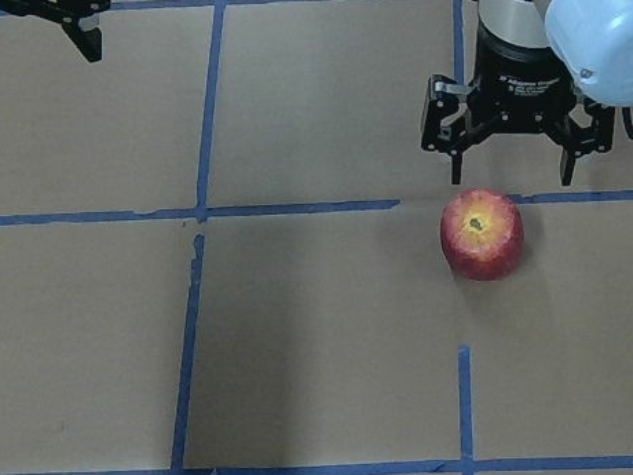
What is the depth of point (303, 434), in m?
0.803
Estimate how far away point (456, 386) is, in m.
0.812
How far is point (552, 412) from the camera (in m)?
0.801
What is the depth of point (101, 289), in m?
0.867
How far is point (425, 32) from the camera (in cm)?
96.3
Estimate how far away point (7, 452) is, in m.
0.807
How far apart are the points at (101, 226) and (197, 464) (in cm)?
24.8
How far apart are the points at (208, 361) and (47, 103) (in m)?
0.324
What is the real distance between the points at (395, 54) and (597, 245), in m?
0.279
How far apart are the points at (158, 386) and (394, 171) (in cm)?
28.4
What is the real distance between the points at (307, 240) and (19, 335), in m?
0.268
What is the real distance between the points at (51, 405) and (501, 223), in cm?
41.8
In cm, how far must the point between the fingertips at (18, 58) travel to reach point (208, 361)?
35.4
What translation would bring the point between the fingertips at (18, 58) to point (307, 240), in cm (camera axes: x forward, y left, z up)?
31.6, -12.4, -11.3
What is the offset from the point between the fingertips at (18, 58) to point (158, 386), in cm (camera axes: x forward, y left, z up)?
26.8, -0.3, -23.7
